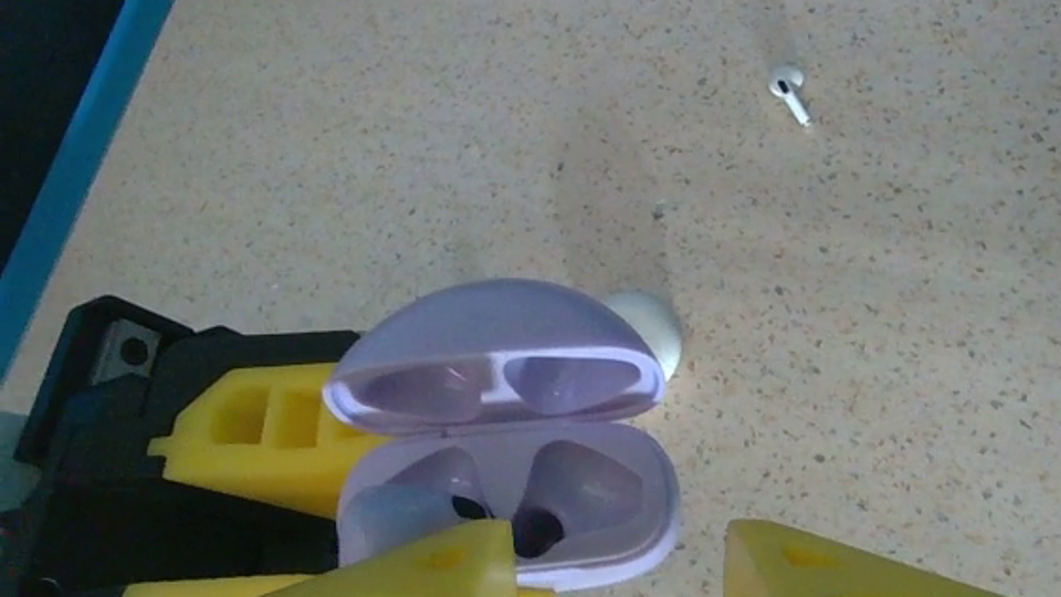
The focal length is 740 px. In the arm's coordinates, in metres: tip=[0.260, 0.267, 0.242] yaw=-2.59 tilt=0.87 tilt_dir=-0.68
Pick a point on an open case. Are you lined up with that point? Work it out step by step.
Open case: at (569, 490)
Where the gripper would land, going straight down: (636, 555)
Offset right in the picture ~ -0.010 m
Offset up in the picture ~ 0.009 m
Picture right, in the arm's axes = (cos(yaw), sin(yaw)) = (cos(-2.59), sin(-2.59)) = (-0.852, -0.524)
Picture up, in the arm's axes = (-sin(yaw), cos(yaw)) = (0.524, -0.852)
Move = offset right * picture right + offset up * picture up = -0.010 * (-0.852, -0.524) + 0.009 * (0.524, -0.852) = (0.013, -0.002) m
New position = tip + move = (0.260, 0.267) + (0.013, -0.002) = (0.273, 0.265) m
Distance to move = sqrt(0.013**2 + (-0.002)**2) = 0.013 m
Lined up (within 0.02 m)? 0.013 < 0.02, so yes
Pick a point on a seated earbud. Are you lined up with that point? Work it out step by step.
Seated earbud: at (406, 518)
Where the gripper would land, going straight down: (636, 555)
Offset right in the picture ~ -0.025 m
Offset up in the picture ~ 0.005 m
Picture right, in the arm's axes = (cos(yaw), sin(yaw)) = (cos(-2.59), sin(-2.59)) = (-0.852, -0.524)
Picture up, in the arm's axes = (-sin(yaw), cos(yaw)) = (0.524, -0.852)
Move = offset right * picture right + offset up * picture up = -0.025 * (-0.852, -0.524) + 0.005 * (0.524, -0.852) = (0.024, 0.009) m
New position = tip + move = (0.260, 0.267) + (0.024, 0.009) = (0.284, 0.276) m
Distance to move = sqrt(0.024**2 + 0.009**2) = 0.026 m
Lined up (within 0.02 m)? 0.026 >= 0.02, so no
